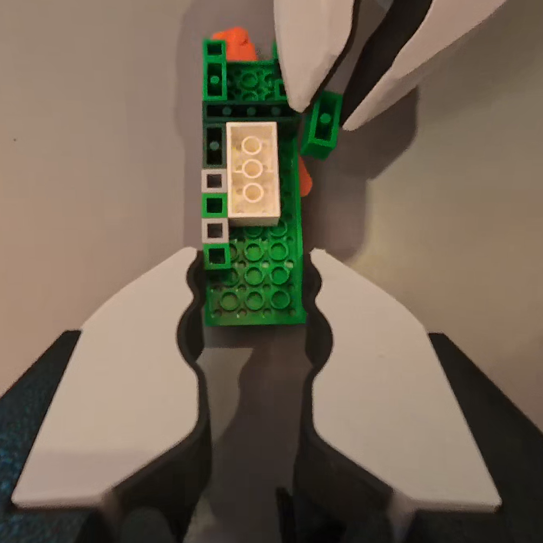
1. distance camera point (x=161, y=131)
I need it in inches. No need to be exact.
7
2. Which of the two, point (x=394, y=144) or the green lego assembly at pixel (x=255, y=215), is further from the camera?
point (x=394, y=144)
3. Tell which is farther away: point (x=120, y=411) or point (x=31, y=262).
point (x=31, y=262)
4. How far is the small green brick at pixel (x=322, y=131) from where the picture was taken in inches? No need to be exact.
5
